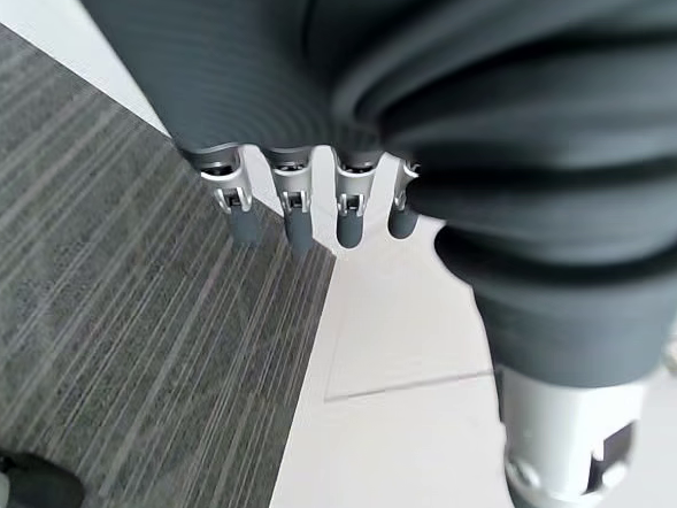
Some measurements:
<question>In this picture, how far from the camera is the point at (x=394, y=230)?
[A] 128.6 cm
[B] 31.4 cm
[C] 15.5 cm
[D] 63.5 cm</question>
<answer>C</answer>
<question>i need the depth for the point at (x=505, y=456)
[A] 15.6 cm
[B] 7.4 cm</question>
<answer>B</answer>
<question>the depth at the point at (x=168, y=244)?
[A] 47.8 cm
[B] 68.2 cm</question>
<answer>B</answer>
<question>what depth is the point at (x=0, y=184) at
[A] 110.8 cm
[B] 56.1 cm</question>
<answer>B</answer>
<question>Tell me the distance between the camera and the point at (x=430, y=281).
[A] 59.6 cm
[B] 104.0 cm</question>
<answer>A</answer>
<question>distance from camera to the point at (x=170, y=443)?
[A] 6.8 cm
[B] 56.0 cm
[C] 27.7 cm
[D] 13.7 cm</question>
<answer>B</answer>
